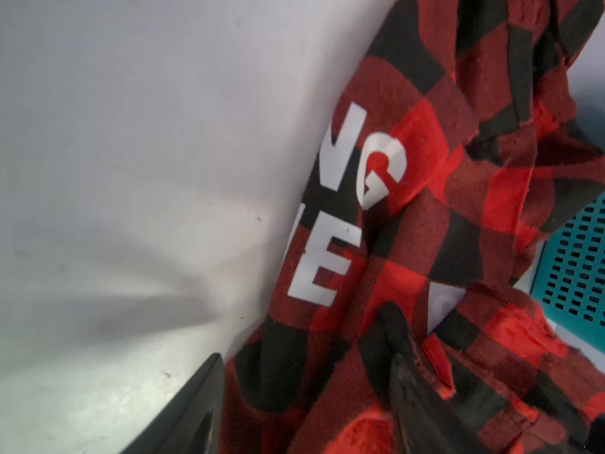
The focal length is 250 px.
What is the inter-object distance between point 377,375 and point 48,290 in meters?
0.112

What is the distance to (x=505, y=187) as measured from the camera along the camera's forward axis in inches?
5.94

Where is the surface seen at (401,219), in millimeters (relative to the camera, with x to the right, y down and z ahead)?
(48, -3, 120)

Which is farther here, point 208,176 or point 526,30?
point 526,30

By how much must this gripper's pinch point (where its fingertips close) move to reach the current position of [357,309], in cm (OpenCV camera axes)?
(2.2, -1.5, 2.0)

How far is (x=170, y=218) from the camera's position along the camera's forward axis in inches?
3.73

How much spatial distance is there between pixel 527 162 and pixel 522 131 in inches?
0.71

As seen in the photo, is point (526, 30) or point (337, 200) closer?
point (337, 200)

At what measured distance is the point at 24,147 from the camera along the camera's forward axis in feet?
0.238

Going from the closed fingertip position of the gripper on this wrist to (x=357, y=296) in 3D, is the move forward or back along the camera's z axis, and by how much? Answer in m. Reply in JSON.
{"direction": "forward", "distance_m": 0.023}

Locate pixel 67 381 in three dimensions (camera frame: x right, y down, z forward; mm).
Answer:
(-79, 49, 89)

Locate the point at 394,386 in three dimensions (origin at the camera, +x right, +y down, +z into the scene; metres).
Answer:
(0.033, 0.054, 0.091)

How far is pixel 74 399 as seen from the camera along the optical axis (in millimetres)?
91

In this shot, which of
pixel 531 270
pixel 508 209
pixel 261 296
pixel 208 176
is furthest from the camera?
pixel 531 270

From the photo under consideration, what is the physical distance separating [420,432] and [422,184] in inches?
3.55

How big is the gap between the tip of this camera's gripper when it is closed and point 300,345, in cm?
1.9

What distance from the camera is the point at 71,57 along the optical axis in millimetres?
73

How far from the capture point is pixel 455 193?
138 mm

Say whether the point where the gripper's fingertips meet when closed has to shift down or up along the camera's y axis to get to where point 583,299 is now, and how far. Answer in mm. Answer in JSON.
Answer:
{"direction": "down", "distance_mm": 29}

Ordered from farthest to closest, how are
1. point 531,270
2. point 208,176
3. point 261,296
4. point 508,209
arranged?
point 531,270 > point 508,209 > point 261,296 > point 208,176

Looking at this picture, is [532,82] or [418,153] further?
[532,82]

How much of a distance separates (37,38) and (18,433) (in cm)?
11.1

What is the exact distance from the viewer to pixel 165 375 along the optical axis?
106 mm

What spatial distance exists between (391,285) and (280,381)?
0.209 feet

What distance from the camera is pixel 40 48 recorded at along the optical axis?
0.070 meters

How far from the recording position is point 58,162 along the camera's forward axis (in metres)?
0.077
